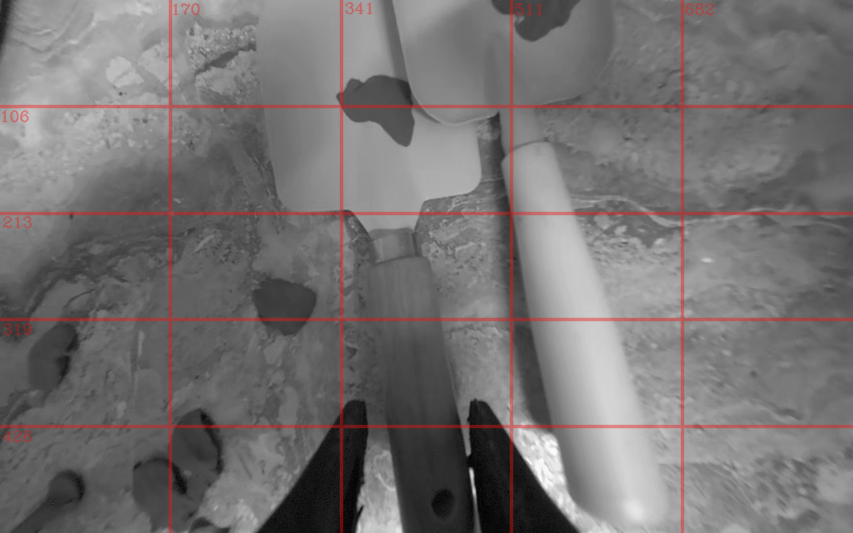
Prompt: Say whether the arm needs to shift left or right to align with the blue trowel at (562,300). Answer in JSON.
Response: {"answer": "right"}

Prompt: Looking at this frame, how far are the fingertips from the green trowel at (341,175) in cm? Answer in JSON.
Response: {"answer_cm": 8.2}

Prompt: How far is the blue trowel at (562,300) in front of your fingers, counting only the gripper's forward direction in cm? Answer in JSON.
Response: {"answer_cm": 1.1}

